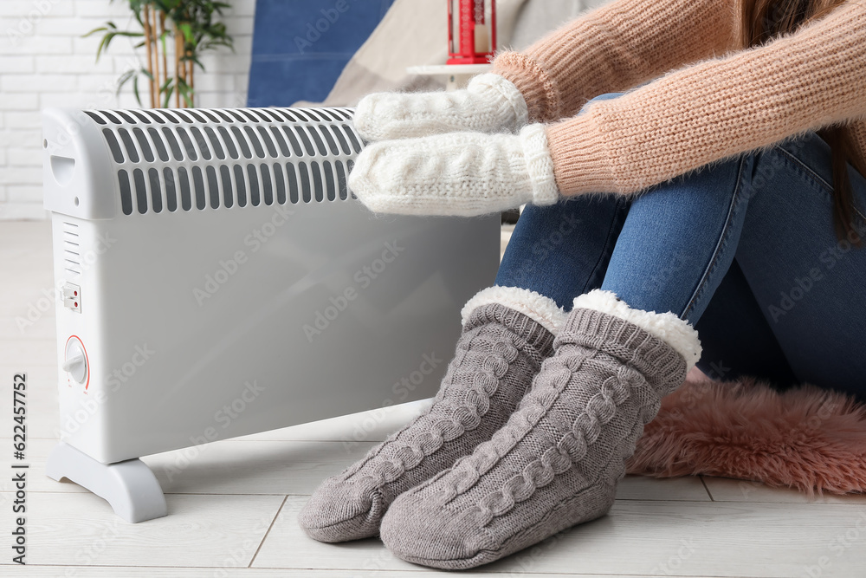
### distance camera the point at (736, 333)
Around 5 ft

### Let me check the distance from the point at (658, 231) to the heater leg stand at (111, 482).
Around 2 ft

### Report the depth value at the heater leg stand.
Around 4 ft

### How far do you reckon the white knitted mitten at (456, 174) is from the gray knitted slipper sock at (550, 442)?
Around 1 ft

